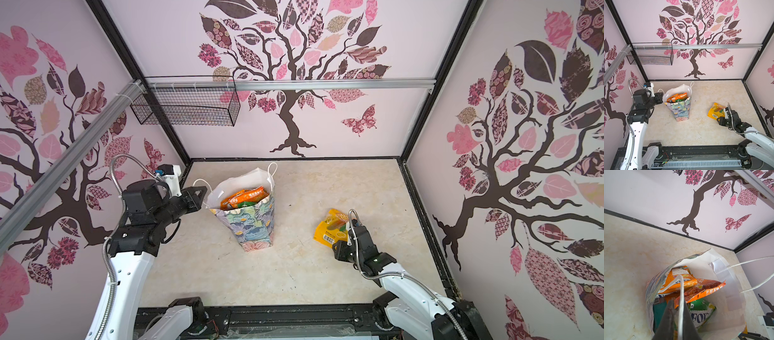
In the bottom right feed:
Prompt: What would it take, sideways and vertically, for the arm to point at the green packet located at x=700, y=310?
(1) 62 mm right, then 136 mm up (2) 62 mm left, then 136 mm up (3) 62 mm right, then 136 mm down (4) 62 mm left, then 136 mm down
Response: (3) 62 mm right, then 136 mm down

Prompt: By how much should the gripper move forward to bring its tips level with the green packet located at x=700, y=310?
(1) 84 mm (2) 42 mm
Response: (1) 84 mm

